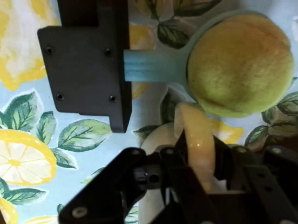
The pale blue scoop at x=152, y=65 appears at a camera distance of 15.5cm.
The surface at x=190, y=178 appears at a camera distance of 9.5cm.
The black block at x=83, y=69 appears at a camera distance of 14.3cm.
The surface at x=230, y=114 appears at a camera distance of 14.8cm.
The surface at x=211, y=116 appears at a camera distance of 22.0cm.
